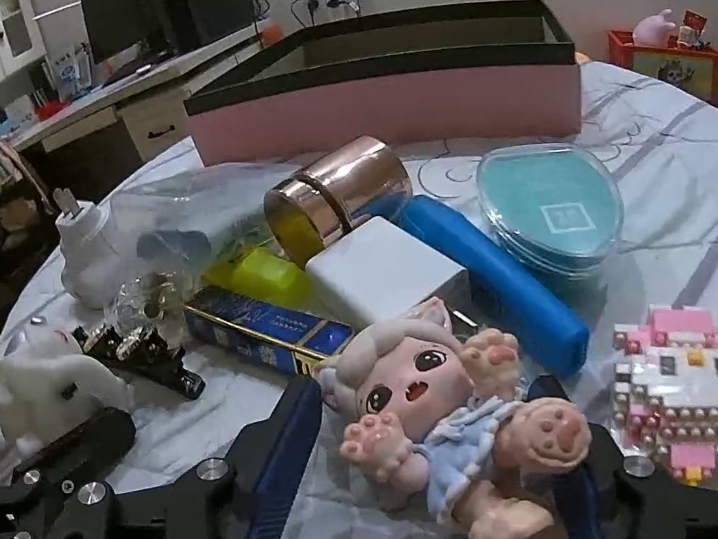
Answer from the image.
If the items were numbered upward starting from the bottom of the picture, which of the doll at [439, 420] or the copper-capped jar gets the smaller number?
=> the doll
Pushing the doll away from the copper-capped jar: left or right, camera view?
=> right
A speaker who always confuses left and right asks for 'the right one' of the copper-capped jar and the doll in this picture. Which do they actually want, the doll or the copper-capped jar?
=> the copper-capped jar
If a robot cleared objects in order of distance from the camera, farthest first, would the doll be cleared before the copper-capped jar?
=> no
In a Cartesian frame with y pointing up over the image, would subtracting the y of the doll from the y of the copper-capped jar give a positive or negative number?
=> positive
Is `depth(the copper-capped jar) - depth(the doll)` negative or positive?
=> positive
